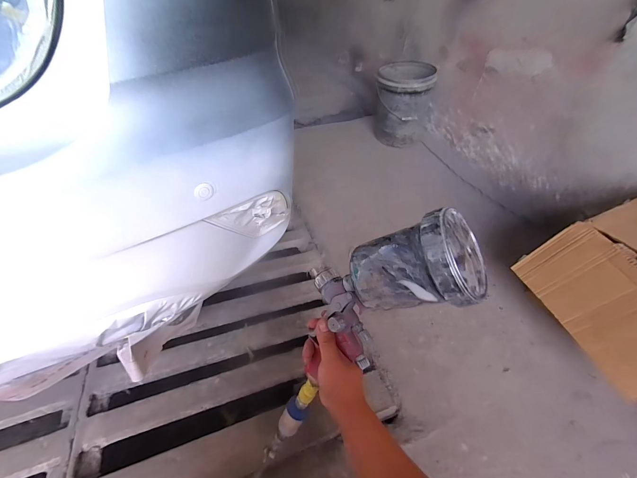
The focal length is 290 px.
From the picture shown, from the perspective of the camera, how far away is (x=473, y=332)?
2.947 feet

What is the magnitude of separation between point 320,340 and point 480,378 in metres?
0.645

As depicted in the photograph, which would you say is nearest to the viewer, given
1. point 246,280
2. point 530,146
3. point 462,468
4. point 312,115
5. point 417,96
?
point 462,468

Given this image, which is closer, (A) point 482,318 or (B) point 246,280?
(A) point 482,318

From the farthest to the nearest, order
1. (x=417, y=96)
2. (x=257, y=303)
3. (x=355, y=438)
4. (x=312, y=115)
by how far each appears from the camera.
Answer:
(x=312, y=115) > (x=417, y=96) > (x=257, y=303) > (x=355, y=438)

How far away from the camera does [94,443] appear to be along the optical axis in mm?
671

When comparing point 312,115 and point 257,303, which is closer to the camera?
point 257,303

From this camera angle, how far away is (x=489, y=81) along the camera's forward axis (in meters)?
1.371

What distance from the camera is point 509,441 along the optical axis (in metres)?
0.681

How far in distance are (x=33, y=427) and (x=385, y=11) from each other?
9.371ft

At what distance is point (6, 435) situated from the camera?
852 millimetres

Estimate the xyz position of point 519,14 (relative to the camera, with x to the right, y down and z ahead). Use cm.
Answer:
(82.7, -92.2, 117.7)

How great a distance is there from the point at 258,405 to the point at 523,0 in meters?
1.804

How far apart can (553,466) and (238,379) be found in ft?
2.597

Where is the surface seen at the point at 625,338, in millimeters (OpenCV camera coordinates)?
(768, 249, 717)

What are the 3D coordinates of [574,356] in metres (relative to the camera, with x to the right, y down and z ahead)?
(0.722, 0.331, 0.809)

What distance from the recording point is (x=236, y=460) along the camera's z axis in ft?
2.089

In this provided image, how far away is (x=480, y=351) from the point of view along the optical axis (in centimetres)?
85.3

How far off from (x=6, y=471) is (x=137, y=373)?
0.417 metres

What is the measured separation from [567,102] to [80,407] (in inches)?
72.44

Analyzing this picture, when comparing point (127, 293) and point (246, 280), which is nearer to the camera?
point (127, 293)

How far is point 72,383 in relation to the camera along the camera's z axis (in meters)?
0.745

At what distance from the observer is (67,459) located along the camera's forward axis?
0.638 m
